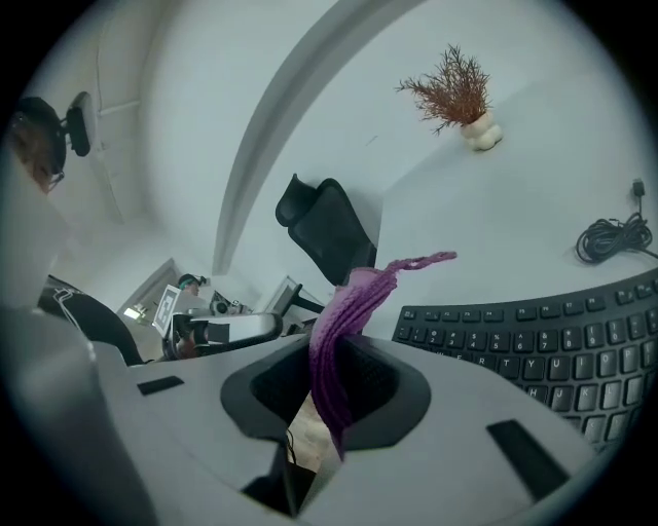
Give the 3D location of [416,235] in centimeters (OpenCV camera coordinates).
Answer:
(17.9, -5.0, 29.4)

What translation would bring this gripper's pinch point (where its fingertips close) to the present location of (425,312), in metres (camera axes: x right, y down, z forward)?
(0.110, 0.004, 0.042)

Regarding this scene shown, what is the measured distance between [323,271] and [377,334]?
2.694 feet

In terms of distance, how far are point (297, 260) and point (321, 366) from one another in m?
1.208

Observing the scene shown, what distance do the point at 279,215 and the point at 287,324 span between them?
6.649 ft

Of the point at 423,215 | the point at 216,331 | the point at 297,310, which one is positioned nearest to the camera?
the point at 216,331

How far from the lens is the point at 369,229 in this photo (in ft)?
2.941

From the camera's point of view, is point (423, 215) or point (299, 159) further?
point (299, 159)

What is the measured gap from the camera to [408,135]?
20.71 inches

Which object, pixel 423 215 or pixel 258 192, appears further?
pixel 258 192

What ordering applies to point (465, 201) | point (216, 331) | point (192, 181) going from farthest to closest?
point (192, 181)
point (465, 201)
point (216, 331)

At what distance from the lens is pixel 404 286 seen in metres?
0.232

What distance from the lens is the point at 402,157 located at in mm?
600

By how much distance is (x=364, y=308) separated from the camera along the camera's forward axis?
0.333 feet

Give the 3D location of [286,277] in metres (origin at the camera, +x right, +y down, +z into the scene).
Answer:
(-0.415, 0.170, 1.453)

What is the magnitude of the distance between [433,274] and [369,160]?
2.220 feet

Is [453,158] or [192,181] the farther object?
[192,181]

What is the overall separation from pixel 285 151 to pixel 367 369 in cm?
96.7

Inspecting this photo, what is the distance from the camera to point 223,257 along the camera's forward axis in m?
1.641

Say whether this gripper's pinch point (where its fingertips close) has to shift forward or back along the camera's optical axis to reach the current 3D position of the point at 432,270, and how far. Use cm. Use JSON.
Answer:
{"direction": "forward", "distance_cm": 9.9}

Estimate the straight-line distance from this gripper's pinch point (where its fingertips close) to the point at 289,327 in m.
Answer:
2.565

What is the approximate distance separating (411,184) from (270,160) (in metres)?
0.768

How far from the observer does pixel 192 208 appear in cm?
106.8

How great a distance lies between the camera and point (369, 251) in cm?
49.8

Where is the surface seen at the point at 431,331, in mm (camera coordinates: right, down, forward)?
(99, 70, 129)

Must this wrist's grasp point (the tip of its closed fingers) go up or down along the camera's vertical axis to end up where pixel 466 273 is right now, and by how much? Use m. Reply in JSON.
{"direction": "up", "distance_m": 0.036}

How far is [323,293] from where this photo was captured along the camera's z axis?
4.741 ft
